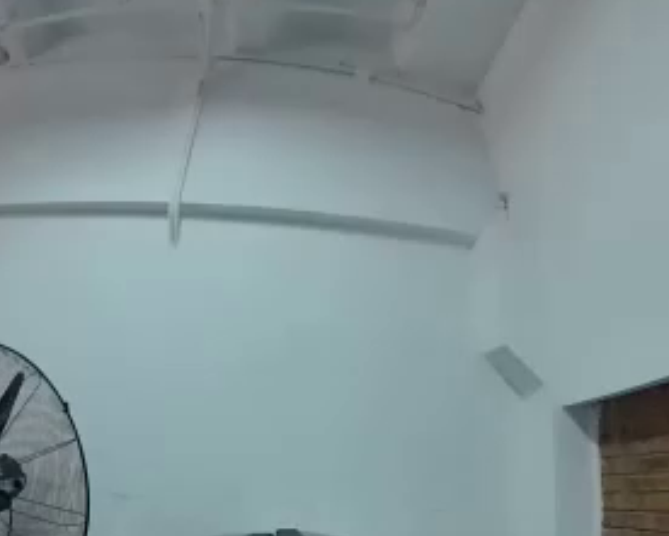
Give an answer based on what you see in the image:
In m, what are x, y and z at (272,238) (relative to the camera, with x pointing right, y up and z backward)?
(-0.262, 0.129, -1.573)

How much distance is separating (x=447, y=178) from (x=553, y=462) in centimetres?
134.9

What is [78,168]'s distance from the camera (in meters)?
1.550

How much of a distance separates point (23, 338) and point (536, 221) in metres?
2.248

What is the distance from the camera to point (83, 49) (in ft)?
6.723

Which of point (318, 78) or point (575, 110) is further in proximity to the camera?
point (318, 78)

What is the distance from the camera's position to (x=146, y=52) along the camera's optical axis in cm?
208.5

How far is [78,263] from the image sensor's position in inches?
53.62

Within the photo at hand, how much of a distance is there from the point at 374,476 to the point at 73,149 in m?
2.060

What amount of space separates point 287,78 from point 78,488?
2184 mm

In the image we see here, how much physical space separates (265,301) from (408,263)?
2.133 feet

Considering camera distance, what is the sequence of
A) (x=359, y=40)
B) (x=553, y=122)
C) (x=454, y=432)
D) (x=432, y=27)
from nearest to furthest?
(x=454, y=432) < (x=553, y=122) < (x=432, y=27) < (x=359, y=40)

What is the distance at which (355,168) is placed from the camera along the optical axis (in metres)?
1.771

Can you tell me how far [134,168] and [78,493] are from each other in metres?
1.430

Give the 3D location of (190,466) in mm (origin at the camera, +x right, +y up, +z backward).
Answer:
(-481, -661, -1041)

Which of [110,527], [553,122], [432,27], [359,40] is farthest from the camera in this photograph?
[359,40]

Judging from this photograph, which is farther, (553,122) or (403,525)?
(553,122)

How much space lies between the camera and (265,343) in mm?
1323

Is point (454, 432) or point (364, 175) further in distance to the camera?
point (364, 175)

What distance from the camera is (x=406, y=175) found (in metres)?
1.802

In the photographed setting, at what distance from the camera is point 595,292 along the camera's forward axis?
120.2 cm

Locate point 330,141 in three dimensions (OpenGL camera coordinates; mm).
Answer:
(-11, 627, -1838)

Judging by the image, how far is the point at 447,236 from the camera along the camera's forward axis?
1703 millimetres
